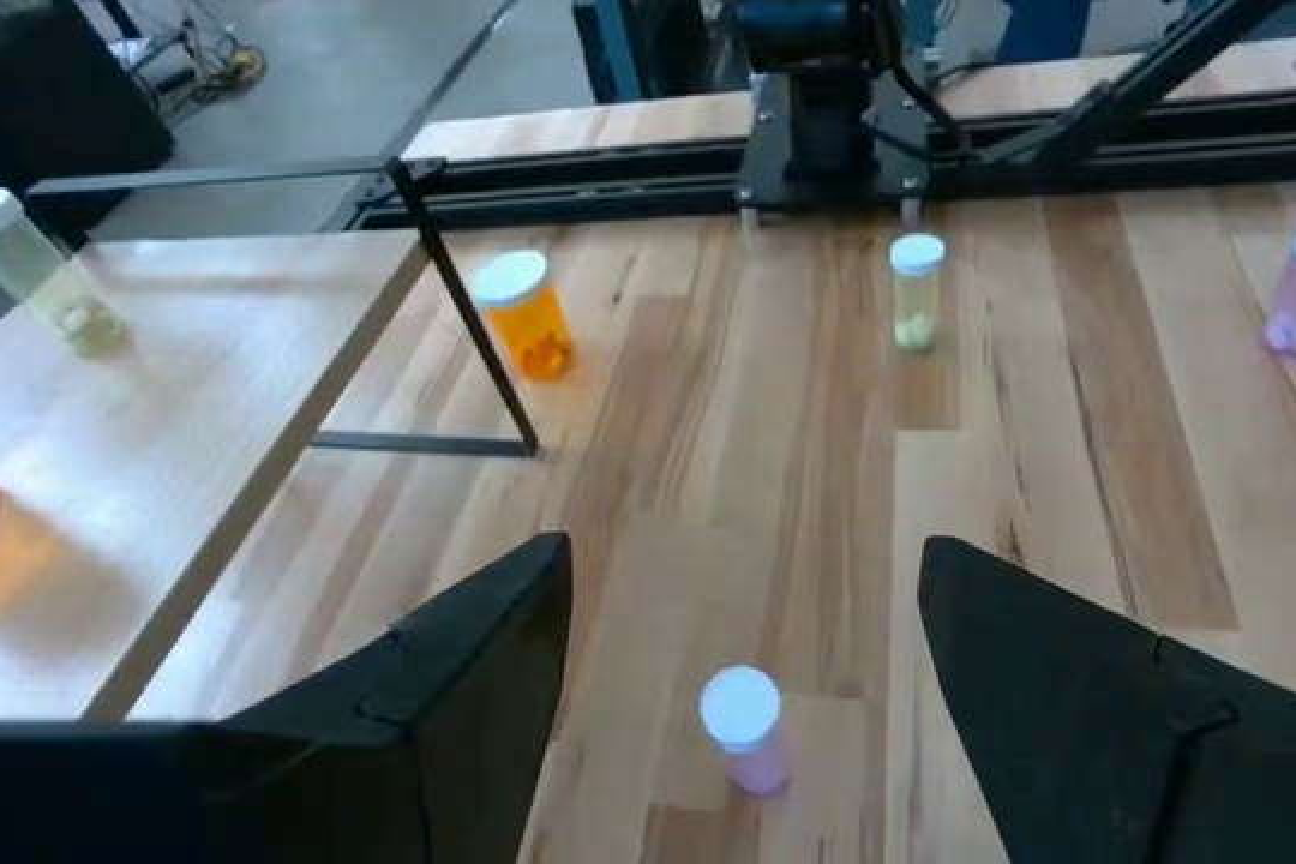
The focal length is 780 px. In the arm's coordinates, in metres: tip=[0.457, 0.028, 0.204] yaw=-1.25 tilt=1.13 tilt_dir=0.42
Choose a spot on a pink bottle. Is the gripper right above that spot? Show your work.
Pink bottle: pixel (742, 699)
Spot straight below the gripper: below the image
Offset right in the image: about -0.024 m
Offset up in the image: about 0.054 m
Image right, in the arm's axes = (cos(yaw), sin(yaw)) = (cos(-1.25), sin(-1.25)) = (0.315, -0.949)
Image up, in the arm's axes = (-sin(yaw), cos(yaw)) = (0.949, 0.315)
Move = offset right * image right + offset up * image up = -0.024 * (0.315, -0.949) + 0.054 * (0.949, 0.315) = (0.044, 0.040) m
Goal = tip + move = (0.457, 0.028) + (0.044, 0.040) = (0.501, 0.068) m
Length of the move = sqrt(0.044^2 + 0.040^2) = 0.059 m
Lined up (within 0.02 m)? 0.059 >= 0.02, so no
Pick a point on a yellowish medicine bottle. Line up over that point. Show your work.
Yellowish medicine bottle: pixel (512, 289)
Spot straight below the gripper: below the image
Offset right in the image: about -0.139 m
Offset up in the image: about 0.295 m
Image right, in the arm's axes = (cos(yaw), sin(yaw)) = (cos(-1.25), sin(-1.25)) = (0.315, -0.949)
Image up, in the arm's axes = (-sin(yaw), cos(yaw)) = (0.949, 0.315)
Move = offset right * image right + offset up * image up = -0.139 * (0.315, -0.949) + 0.295 * (0.949, 0.315) = (0.236, 0.225) m
Goal = tip + move = (0.457, 0.028) + (0.236, 0.225) = (0.693, 0.253) m
Length of the move = sqrt(0.236^2 + 0.225^2) = 0.326 m
Lined up before the move (within 0.02 m)? 0.326 >= 0.02, so no
